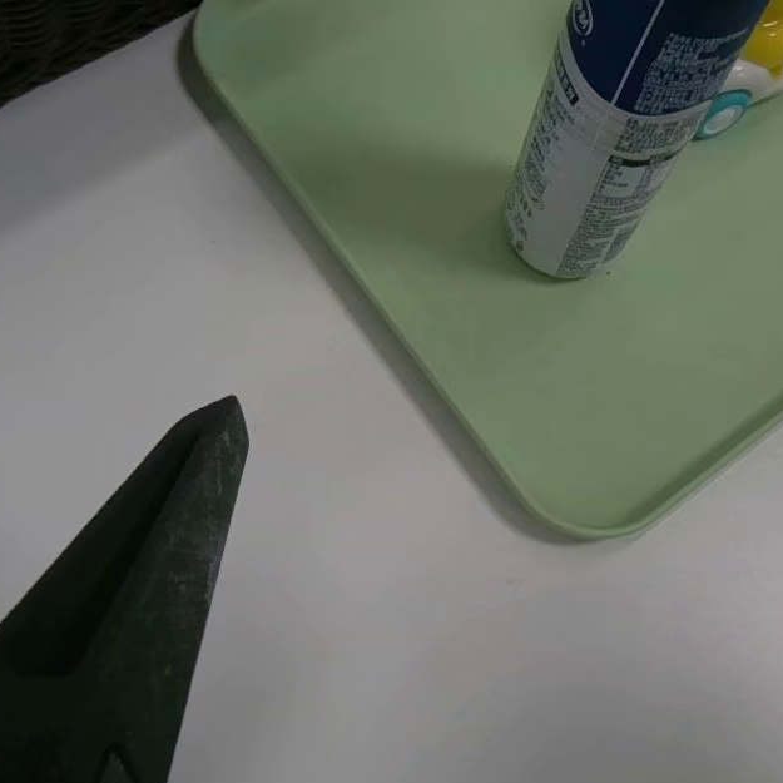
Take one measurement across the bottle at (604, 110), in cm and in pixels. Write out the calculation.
Physical size ≈ 4.6 cm
Opposite edges: (545, 80), (682, 151)
Apparent size = √((682 - 545)² + (151 - 80)²) = 154 px
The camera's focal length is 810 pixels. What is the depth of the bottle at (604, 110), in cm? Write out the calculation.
Depth = focal length · physical size / apparent size = 810 · 4.6 / 154 = 24.2 cm
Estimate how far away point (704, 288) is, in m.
0.325
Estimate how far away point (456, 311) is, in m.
0.306
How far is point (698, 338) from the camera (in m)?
0.319
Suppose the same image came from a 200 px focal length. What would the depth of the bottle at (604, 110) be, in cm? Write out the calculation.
Depth = focal length · physical size / apparent size = 200 · 4.6 / 154 = 6.0 cm
